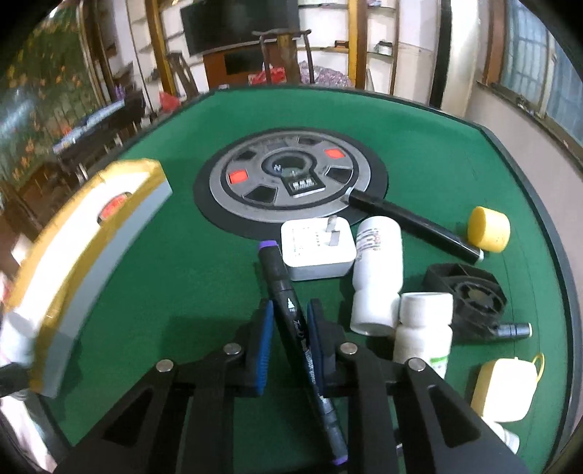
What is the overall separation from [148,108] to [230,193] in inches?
122.80

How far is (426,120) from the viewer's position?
1.169ft

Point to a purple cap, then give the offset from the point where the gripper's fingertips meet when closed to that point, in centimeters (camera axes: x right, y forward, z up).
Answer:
(268, 245), offset (-1.5, 0.9, 3.7)

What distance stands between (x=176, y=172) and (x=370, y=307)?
0.283 meters

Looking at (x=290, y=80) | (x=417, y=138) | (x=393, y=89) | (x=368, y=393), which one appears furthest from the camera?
(x=393, y=89)

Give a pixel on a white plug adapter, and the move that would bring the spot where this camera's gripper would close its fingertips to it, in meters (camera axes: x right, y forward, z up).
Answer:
(317, 250), offset (0.016, 0.013, 0.034)

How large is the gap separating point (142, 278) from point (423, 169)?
1.085ft

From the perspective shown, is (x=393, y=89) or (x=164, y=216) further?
(x=393, y=89)

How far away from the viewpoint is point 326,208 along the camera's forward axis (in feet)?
0.653

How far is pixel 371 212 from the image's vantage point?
0.623 feet

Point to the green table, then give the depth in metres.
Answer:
[164, 263], 0.173 metres

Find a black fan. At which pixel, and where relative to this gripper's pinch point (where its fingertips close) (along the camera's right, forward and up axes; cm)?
[468,295], offset (10.6, -2.8, 0.6)

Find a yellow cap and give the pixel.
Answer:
(488, 229)

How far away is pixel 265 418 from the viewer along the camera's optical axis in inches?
3.96

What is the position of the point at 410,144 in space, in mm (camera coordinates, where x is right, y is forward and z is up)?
(180, 278, 151)

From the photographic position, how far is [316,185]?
220 mm

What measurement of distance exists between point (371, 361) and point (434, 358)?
1.69 inches

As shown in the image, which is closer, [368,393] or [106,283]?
[368,393]

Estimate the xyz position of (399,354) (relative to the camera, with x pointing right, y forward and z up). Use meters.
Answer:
(0.055, 0.094, -0.055)

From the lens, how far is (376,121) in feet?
1.090

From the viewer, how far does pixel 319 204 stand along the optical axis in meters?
0.202

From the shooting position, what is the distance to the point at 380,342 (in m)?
0.122
